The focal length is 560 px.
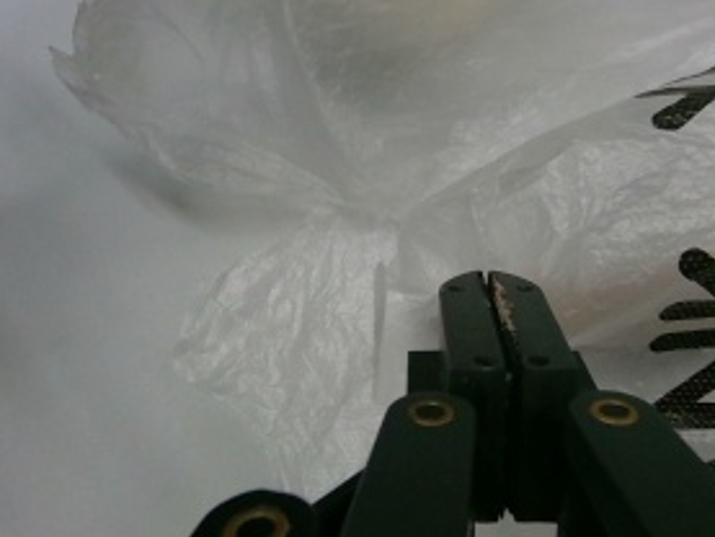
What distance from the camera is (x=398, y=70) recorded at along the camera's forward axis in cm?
21.1

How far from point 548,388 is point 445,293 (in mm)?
37

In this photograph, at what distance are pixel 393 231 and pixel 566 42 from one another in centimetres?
10.4

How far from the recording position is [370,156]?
0.206m

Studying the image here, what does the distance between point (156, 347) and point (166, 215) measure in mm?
55

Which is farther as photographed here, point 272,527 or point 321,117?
point 321,117

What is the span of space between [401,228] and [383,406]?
0.196 feet

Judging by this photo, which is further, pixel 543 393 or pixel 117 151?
pixel 117 151

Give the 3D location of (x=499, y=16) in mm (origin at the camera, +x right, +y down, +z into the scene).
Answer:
(56, -99, 215)

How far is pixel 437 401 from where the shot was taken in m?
0.071

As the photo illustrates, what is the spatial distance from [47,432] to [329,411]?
0.095m

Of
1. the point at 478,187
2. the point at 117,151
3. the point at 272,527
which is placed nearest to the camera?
the point at 272,527

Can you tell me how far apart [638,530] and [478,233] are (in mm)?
125

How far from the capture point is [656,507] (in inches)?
1.95

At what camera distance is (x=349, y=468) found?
152 mm

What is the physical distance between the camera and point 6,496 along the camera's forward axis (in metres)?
0.185

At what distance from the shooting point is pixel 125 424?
0.184 metres

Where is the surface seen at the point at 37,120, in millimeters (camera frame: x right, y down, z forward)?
(-147, -69, 281)

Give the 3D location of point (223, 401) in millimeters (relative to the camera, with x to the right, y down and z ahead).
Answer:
(-40, 40, 177)

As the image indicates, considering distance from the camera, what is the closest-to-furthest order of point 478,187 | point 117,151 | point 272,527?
point 272,527, point 478,187, point 117,151

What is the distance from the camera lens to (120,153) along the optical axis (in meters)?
0.251

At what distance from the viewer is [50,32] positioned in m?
0.319

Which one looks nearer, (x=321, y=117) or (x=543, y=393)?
(x=543, y=393)
